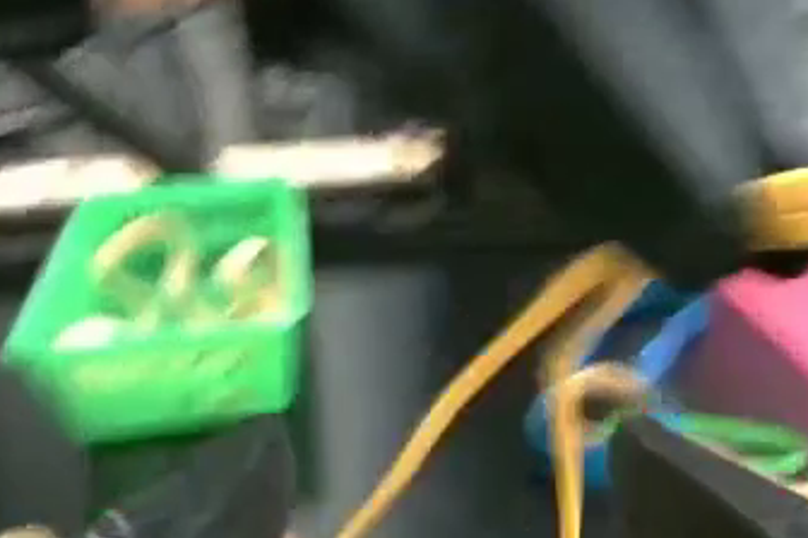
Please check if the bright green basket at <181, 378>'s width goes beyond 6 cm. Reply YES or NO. YES
